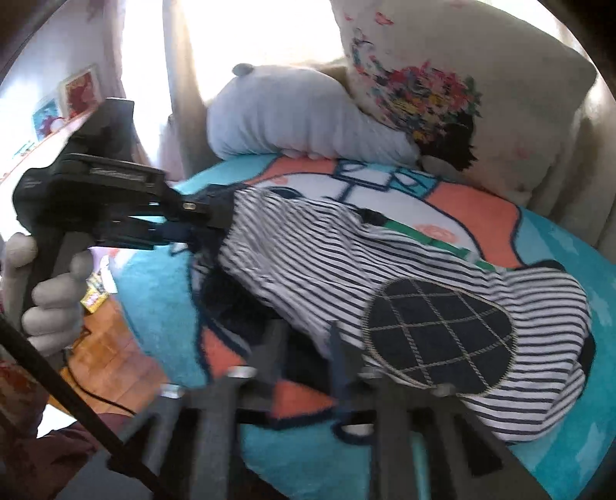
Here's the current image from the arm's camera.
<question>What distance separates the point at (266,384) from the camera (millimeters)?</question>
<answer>74</answer>
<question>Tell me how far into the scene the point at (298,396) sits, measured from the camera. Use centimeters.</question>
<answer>12.5</answer>
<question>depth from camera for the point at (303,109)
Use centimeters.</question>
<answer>31.8</answer>
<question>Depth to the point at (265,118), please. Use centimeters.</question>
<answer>35.5</answer>
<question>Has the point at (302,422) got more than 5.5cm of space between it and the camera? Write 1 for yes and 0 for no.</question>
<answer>1</answer>
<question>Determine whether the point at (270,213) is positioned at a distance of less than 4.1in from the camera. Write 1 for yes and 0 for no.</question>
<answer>0</answer>
